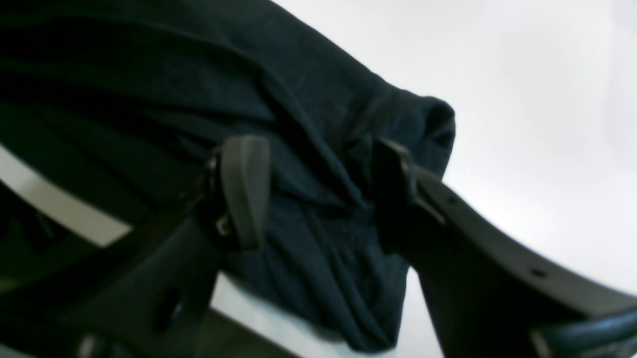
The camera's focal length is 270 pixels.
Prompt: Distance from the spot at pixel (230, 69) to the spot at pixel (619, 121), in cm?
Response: It comes to 31.2cm.

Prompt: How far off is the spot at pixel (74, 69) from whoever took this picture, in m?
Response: 0.139m, roughly.

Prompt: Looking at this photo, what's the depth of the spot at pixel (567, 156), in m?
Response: About 0.211m from the camera.

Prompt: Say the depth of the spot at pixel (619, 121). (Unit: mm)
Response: Maybe 225mm.

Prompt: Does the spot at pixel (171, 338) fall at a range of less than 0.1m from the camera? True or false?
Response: true

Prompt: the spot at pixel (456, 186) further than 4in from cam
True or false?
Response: true

